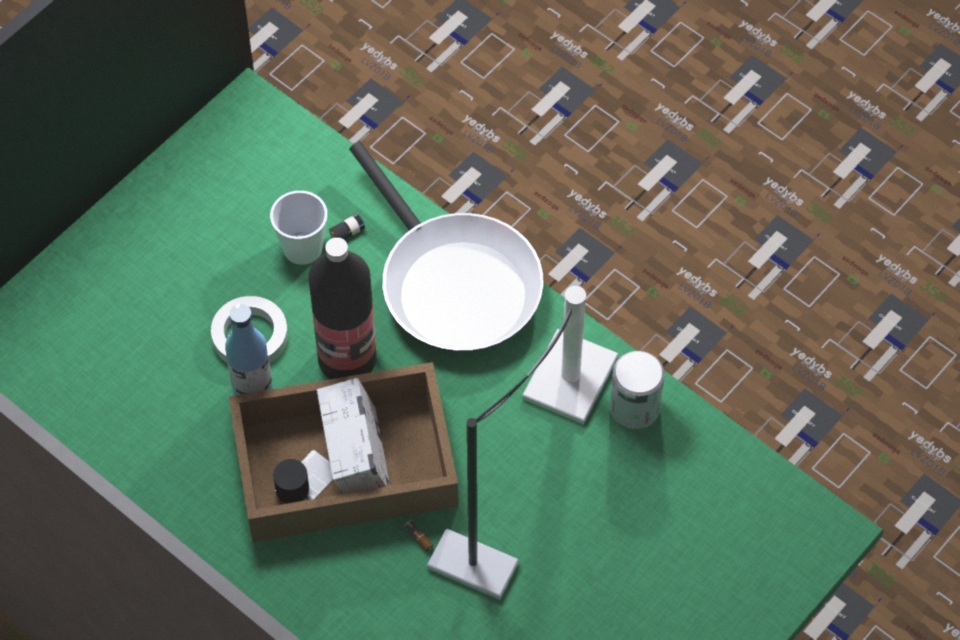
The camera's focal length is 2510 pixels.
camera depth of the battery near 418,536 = 3.58 m
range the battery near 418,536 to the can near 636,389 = 0.38 m
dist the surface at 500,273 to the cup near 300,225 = 0.32 m
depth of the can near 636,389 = 3.59 m
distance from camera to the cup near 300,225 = 3.84 m
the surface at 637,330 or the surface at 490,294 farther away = The surface at 637,330
